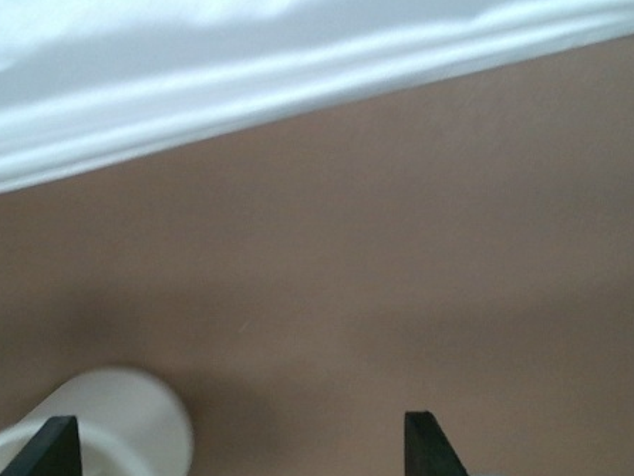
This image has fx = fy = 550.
[request] Report the point-to-point distance between the spot at (316, 455) and the mug located at (107, 446). Tell me briefly.
[reply] About 13.2 centimeters apart.
[request] Can you estimate how far the spot at (488, 301) is from the spot at (148, 353)? Tell me briefly.
[reply] Best guess: 18.9 centimeters.
[request] How far into the scene is the spot at (621, 31), counting from the camera? Tell me briefly.
[reply] Maybe 29.8 centimeters.
[request] Judge whether the mug located at (107, 446) lies more than 49 centimeters away from the camera. Reply YES or NO.
[reply] NO
[request] Guess how far the spot at (181, 468) is from the lens. Tell me briefly.
[reply] Roughly 26.8 centimeters.
[request] Is distance camera to the spot at (560, 466) smaller than 13 centimeters? Reply YES or NO.
[reply] NO
[request] What is the depth value of the spot at (148, 353)? Tell me briefly.
[reply] It's roughly 30.1 centimeters from the lens.
